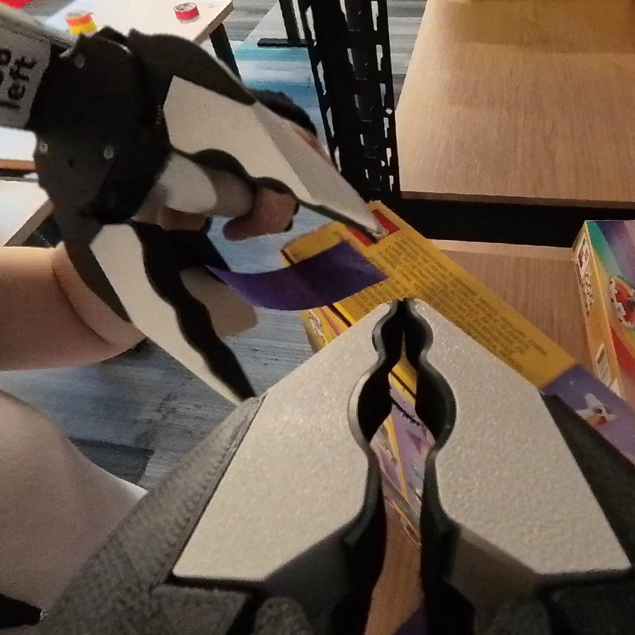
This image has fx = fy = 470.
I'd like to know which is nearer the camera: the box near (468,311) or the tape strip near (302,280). box
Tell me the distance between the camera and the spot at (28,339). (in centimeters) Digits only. 42
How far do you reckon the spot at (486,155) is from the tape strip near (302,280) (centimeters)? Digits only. 43
